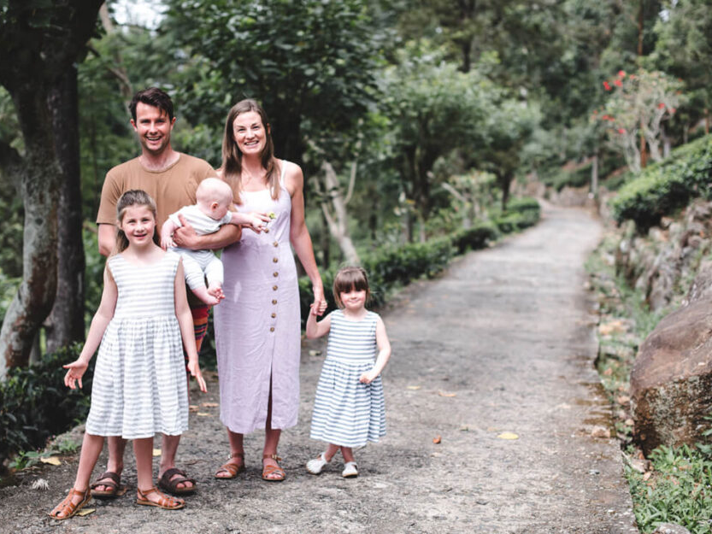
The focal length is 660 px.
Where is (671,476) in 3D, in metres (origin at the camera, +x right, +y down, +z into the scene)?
(1.90, 1.27, 4.06)

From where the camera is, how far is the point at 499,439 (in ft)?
15.6

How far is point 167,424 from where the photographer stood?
10.5 ft

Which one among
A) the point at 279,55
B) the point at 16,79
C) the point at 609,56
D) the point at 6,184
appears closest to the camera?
the point at 16,79

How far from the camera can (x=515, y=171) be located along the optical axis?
1390 inches

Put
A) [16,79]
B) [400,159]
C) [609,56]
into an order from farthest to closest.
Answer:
1. [609,56]
2. [400,159]
3. [16,79]

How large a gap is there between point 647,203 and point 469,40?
16116 mm

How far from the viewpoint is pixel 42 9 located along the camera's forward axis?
14.9ft

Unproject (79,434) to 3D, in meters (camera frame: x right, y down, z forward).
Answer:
(-1.91, 1.15, 4.50)

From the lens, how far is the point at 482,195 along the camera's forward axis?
28.5m

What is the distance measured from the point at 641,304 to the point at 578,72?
3695cm

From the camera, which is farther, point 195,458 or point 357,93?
point 357,93

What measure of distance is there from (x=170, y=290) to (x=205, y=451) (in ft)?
5.13

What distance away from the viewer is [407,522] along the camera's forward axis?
3.35 metres

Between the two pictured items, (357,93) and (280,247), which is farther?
(357,93)

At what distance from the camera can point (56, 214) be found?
5253mm

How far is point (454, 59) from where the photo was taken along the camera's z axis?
26977 millimetres

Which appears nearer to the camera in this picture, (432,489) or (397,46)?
(432,489)

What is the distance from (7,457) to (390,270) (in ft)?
27.9

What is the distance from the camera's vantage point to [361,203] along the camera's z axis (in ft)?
90.4

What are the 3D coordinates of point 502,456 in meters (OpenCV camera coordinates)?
(0.96, 1.25, 4.39)

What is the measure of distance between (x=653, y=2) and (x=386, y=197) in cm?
1937

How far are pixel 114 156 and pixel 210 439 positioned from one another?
9.74 metres
